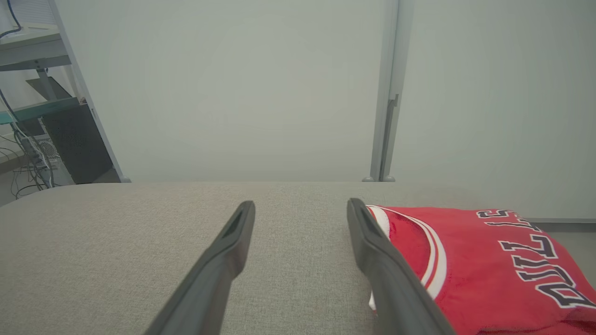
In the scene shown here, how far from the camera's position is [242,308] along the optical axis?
23.5cm

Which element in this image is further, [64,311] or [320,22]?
[320,22]

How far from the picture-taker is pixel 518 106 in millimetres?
637

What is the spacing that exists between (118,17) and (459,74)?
3.251ft

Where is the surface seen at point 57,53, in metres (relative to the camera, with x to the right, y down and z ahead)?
(-0.823, -0.459, 0.742)

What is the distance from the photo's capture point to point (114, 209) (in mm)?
433

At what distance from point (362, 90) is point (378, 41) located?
0.416 ft

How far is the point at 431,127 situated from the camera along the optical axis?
2.278ft

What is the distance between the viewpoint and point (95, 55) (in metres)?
0.699

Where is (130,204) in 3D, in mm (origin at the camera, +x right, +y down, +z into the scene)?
(-328, 35, 445)

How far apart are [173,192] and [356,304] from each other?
418 millimetres

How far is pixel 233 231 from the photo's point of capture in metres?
0.090

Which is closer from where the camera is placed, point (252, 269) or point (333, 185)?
point (252, 269)

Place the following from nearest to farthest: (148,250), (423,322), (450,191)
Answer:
(423,322), (148,250), (450,191)

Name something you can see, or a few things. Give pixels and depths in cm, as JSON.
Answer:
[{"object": "garment", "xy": [489, 261], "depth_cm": 21.2}]

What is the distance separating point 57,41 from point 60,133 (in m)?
0.629

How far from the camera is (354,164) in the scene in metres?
0.776

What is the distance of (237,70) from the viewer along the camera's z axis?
682 mm
